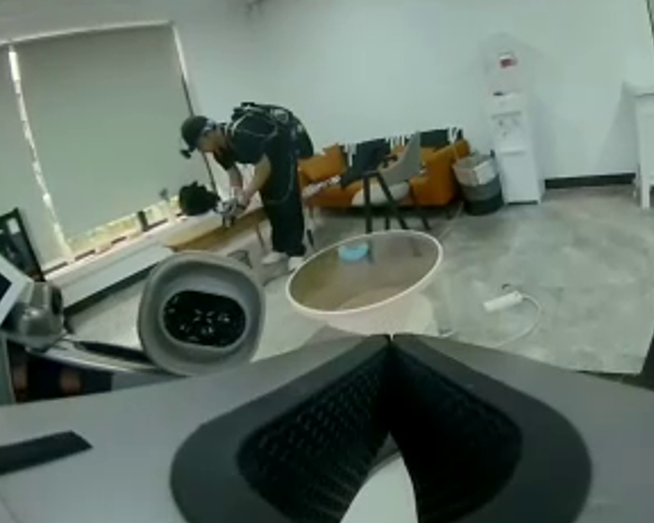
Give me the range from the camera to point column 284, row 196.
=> 240 cm
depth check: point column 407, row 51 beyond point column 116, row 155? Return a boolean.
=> false
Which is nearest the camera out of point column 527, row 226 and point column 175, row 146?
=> point column 527, row 226
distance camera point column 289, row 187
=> 238 cm
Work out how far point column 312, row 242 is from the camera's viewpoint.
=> 283 cm
